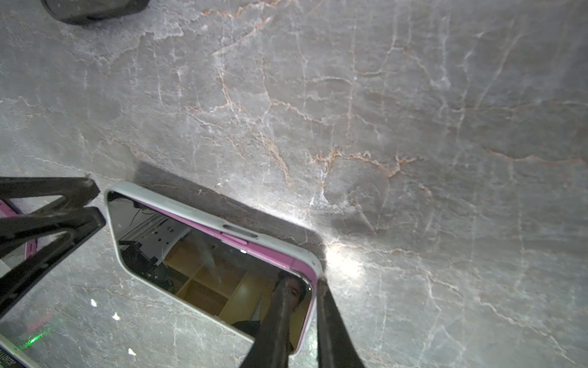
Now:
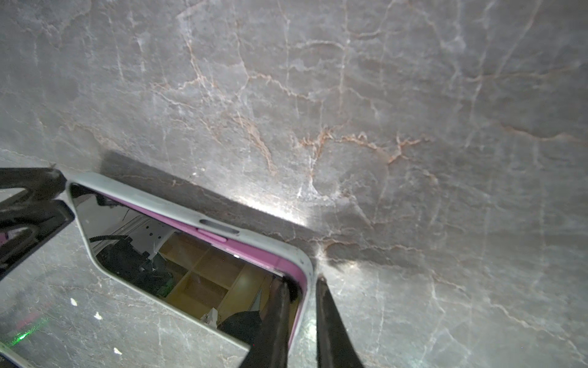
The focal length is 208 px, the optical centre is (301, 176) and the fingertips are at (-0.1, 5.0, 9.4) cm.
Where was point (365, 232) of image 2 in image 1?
[369, 237]
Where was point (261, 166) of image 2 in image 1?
[279, 178]
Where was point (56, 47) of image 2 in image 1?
[105, 74]
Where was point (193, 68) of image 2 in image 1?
[223, 95]
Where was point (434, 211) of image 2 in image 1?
[429, 219]
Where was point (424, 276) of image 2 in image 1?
[421, 276]
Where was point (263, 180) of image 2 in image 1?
[280, 190]
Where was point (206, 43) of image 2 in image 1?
[236, 76]
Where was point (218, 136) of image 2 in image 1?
[242, 152]
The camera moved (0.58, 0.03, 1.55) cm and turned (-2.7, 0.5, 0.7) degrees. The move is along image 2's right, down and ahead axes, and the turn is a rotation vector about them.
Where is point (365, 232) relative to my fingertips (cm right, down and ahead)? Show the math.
Same point in image 1: (369, 237)
Lens distortion: small
Without the rotation = (369, 237) rotated by (2.7, -0.5, -0.7) degrees = (367, 226)
Parallax in y = 226 − 232 = -6 px, too small to triangulate
Depth ≈ 9.5 cm
Right of the camera ≈ 2.9 cm
Down from the camera ≈ 2.4 cm
From the fingertips = (right, down, depth) − fingertips = (2.9, 2.4, 9.5) − (-0.1, 5.0, 9.4) = (3.0, -2.6, 0.1) cm
Between the fingers? no
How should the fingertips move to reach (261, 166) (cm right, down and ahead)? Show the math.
Same point in image 1: (279, 178)
Lens distortion: small
Without the rotation = (279, 178) rotated by (2.7, -0.5, -0.7) degrees = (277, 168)
Parallax in x = 277 − 261 = 16 px
Pixels from centre = 277 − 301 = -24 px
Depth = (focal length × move right − pixels from centre × move ahead) / parallax = (208 × 0.58 − (-24) × 1.55) / 16 = (120.64 − (-37.2)) / 16 = 157.84 / 16 = 9.9 cm
Right of the camera = (x − centre x) × depth / focal length = (261 − 301) × 9.9 / 208 = -1.9 cm
Down from the camera = (y − centre y) × depth / focal length = (166 − 176) × 9.9 / 208 = -0.5 cm
From the fingertips = (right, down, depth) − fingertips = (-1.9, -0.5, 9.9) − (-0.1, 5.0, 9.4) = (-1.8, -5.5, 0.5) cm
Between the fingers? no
